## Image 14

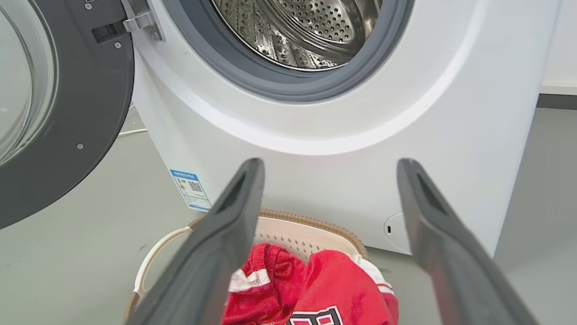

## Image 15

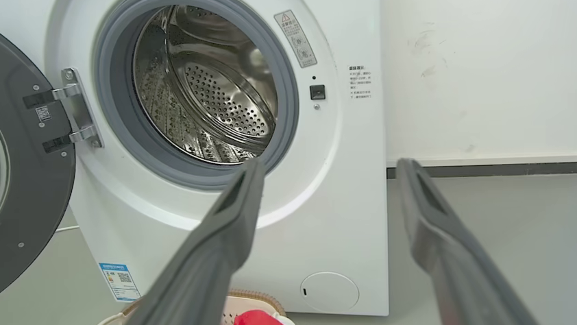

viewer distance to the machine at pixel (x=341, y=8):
0.415 metres
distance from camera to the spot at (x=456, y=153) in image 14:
0.399 metres
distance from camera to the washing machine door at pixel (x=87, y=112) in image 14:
0.482 metres
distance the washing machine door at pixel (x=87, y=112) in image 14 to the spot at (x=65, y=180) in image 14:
0.105 metres
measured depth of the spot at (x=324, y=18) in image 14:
0.758 metres
